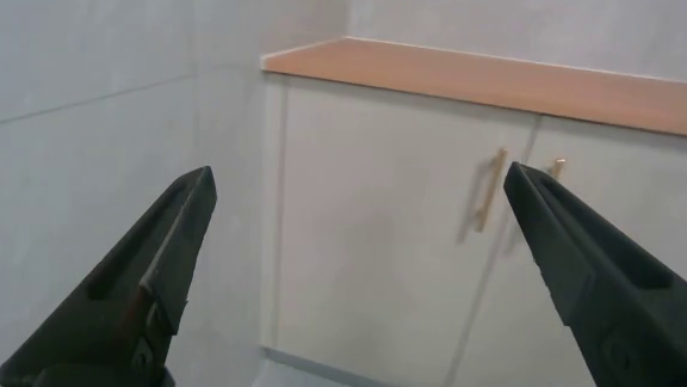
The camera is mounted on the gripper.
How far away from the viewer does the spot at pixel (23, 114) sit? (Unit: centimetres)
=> 27.0 centimetres
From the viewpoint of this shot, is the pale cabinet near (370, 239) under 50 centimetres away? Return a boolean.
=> false
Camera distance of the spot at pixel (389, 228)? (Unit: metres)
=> 0.678 metres
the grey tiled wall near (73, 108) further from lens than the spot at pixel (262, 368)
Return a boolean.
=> false
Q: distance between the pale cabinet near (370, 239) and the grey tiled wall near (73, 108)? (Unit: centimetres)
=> 49.5 centimetres
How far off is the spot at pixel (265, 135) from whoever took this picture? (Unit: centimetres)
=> 64.6 centimetres
